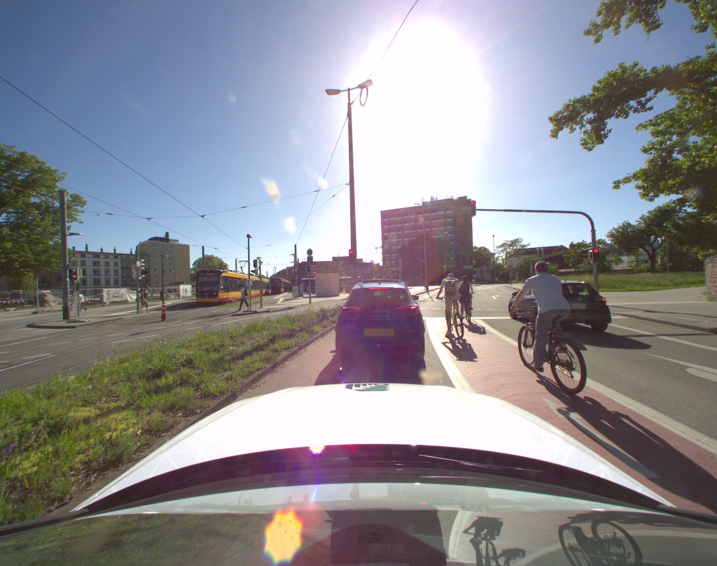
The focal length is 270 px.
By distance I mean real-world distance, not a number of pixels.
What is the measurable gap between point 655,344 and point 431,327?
205 inches

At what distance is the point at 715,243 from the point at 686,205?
2384 mm

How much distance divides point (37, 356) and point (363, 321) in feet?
27.7

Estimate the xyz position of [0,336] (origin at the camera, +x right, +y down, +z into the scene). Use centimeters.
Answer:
(-1400, 211, 1036)

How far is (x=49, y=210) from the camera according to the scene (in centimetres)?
3740

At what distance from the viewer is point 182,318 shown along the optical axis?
14750 millimetres

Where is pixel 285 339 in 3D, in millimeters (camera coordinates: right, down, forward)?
(-1905, 1406, 6548)

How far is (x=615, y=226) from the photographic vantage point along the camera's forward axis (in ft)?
148

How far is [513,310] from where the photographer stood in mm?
4655

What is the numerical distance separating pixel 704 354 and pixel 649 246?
175ft

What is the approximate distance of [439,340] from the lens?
6915 millimetres

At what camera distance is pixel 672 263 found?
2492 inches

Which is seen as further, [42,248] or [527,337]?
[42,248]

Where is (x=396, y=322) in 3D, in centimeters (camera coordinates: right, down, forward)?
(62, 76, 500)

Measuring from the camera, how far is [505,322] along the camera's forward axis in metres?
9.49

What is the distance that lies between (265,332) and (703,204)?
17.7m

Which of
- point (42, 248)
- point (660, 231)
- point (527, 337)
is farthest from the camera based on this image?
point (42, 248)

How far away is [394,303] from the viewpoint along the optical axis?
16.7 ft

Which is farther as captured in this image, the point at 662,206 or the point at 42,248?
the point at 42,248

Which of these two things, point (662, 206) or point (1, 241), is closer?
point (662, 206)

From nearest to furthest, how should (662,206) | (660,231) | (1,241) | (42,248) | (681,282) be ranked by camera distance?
(662,206) < (660,231) < (681,282) < (1,241) < (42,248)

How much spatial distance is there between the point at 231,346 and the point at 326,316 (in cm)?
443

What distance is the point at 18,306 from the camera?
101ft
